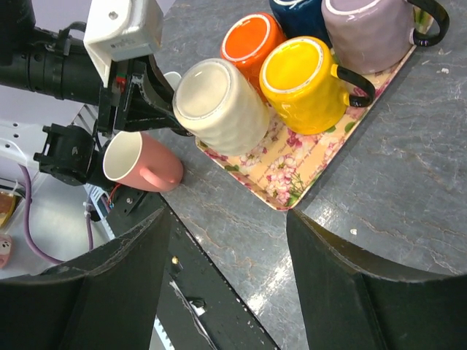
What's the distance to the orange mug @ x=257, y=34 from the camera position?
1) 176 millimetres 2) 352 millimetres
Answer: 2
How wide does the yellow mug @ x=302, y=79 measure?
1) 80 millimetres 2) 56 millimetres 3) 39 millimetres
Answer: 1
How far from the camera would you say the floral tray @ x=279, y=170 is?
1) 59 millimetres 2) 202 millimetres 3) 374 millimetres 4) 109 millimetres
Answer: 3
